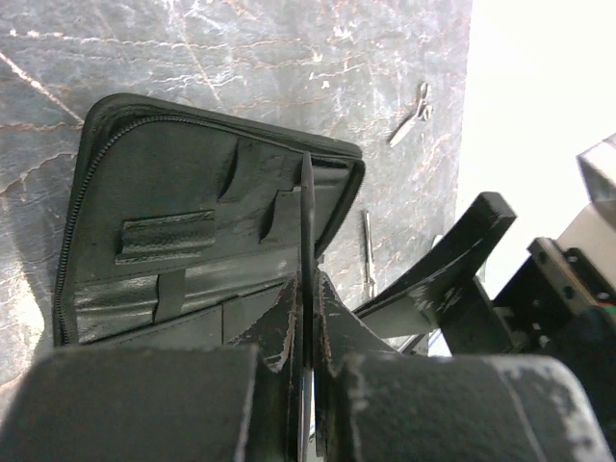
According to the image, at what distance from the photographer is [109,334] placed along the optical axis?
0.636ft

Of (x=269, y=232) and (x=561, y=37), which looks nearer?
(x=269, y=232)

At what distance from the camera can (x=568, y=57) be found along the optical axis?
2.177ft

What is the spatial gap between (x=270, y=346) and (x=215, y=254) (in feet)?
0.55

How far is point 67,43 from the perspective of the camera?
0.17m

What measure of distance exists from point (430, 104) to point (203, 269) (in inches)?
18.74

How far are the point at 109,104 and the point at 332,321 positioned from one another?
12.3cm

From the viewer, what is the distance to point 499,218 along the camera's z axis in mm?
180

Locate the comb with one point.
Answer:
(306, 217)

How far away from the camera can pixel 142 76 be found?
0.20 meters

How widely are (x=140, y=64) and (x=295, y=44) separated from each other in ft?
0.47

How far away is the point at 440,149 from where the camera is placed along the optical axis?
641 mm

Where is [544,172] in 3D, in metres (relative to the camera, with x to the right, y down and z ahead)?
(0.437, -0.113, 0.708)

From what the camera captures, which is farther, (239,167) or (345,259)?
(345,259)

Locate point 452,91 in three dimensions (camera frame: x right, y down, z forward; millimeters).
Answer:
(245, -247, 659)

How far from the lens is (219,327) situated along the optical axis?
0.26 meters

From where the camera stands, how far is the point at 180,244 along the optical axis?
206 millimetres
